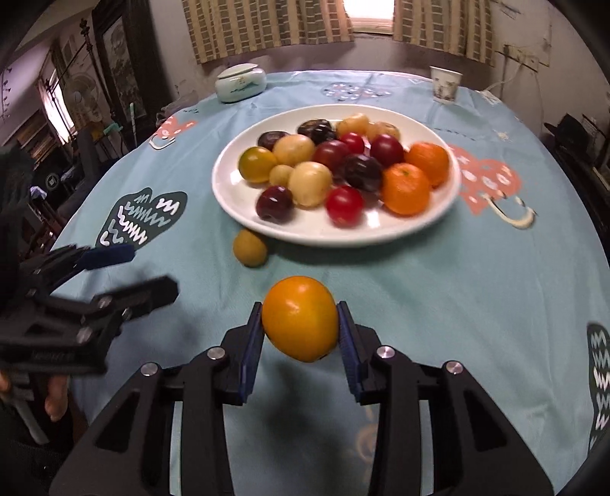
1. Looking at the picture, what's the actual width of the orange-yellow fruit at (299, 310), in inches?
1.4 inches
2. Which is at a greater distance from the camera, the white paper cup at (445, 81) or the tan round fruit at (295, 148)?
the white paper cup
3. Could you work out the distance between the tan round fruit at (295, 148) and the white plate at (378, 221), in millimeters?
112 millimeters
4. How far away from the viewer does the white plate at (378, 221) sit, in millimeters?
186 millimeters
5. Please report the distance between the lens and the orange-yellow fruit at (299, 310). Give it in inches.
3.9 inches
